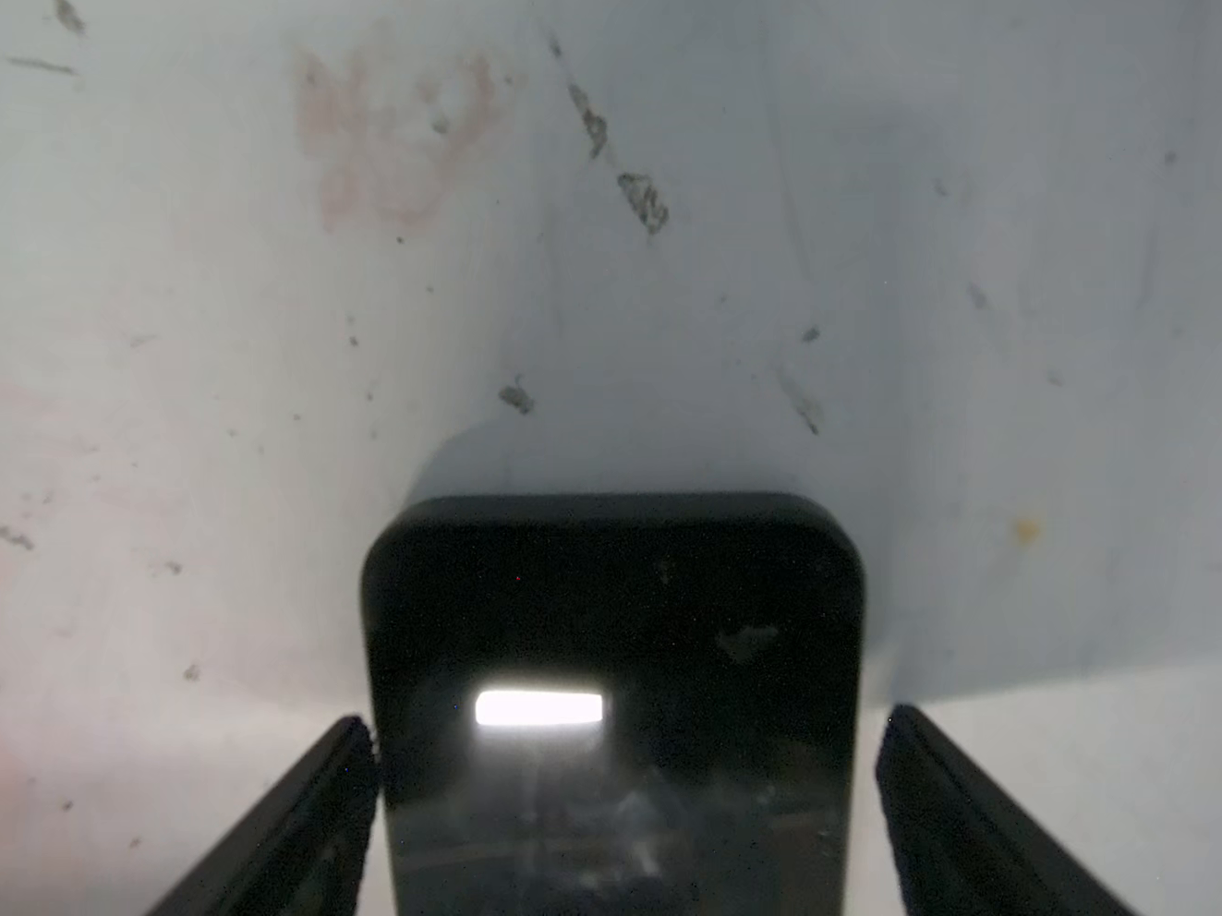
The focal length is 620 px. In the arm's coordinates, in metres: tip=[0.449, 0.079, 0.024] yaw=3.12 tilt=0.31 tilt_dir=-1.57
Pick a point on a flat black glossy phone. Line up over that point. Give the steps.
Flat black glossy phone: pixel (615, 604)
Spot straight below the gripper: (615, 737)
Error right in the picture ~ 0.001 m
Error up in the picture ~ 0.021 m
Picture right, in the arm's axes = (cos(yaw), sin(yaw)) = (cos(3.12), sin(3.12)) = (-1.000, 0.022)
Picture up, in the arm's axes = (-sin(yaw), cos(yaw)) = (-0.022, -1.000)
Move = error right * picture right + error up * picture up = 0.001 * (-1.000, 0.022) + 0.021 * (-0.022, -1.000) = (-0.001, -0.021) m
Target = tip + move = (0.449, 0.079) + (-0.001, -0.021) = (0.448, 0.058) m
Distance to move = sqrt((-0.001)**2 + (-0.021)**2) = 0.021 m
Lined up already (within 0.02 m)? 0.021 >= 0.02, so no
